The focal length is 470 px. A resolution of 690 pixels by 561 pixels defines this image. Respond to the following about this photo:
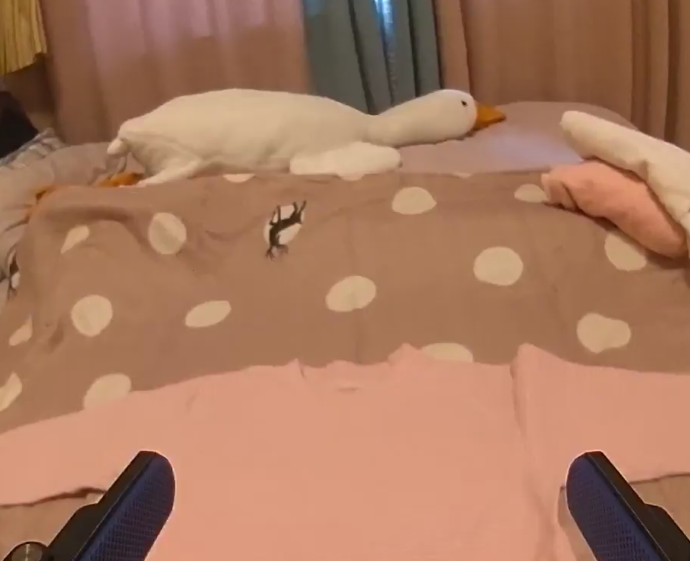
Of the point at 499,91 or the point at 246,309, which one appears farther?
the point at 499,91

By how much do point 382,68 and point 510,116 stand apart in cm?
41.3

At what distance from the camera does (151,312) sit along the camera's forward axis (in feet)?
2.150

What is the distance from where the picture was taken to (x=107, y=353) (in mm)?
589

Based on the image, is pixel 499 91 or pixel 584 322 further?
pixel 499 91

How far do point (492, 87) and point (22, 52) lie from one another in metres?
1.589

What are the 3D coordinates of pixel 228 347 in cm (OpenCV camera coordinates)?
(-14.5, 8.1, 56.5)

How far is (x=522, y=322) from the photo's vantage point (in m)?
0.518

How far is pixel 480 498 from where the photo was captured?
32.2 centimetres

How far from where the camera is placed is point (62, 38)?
1.338 meters

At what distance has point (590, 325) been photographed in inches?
19.21

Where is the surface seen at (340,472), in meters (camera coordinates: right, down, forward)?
(-0.005, 0.159, 0.368)

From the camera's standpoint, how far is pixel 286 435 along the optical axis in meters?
0.417

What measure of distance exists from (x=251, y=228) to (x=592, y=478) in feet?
2.281

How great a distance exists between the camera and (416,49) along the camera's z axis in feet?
4.150

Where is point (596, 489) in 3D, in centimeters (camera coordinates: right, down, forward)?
(5.5, 4.5, 8.6)

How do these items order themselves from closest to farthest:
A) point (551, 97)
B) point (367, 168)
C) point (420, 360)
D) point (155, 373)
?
point (420, 360), point (155, 373), point (367, 168), point (551, 97)

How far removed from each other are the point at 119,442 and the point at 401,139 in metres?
0.849

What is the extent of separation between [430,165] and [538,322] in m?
0.475

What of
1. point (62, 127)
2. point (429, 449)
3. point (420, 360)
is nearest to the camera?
point (429, 449)

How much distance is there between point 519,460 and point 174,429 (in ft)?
1.090

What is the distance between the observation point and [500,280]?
0.591 metres

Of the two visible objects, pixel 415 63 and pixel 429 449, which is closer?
pixel 429 449
